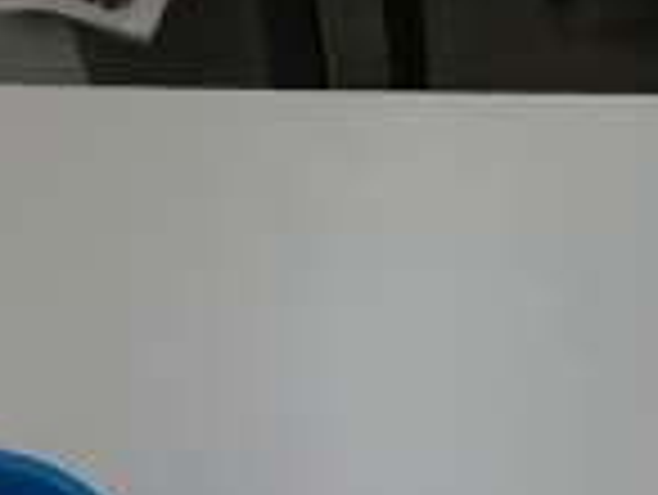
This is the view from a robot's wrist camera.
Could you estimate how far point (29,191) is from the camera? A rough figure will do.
Roughly 75 centimeters

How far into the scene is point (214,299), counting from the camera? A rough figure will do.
Roughly 67 centimeters

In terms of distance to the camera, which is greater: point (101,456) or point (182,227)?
Point (182,227)

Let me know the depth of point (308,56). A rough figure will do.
Roughly 128 centimeters

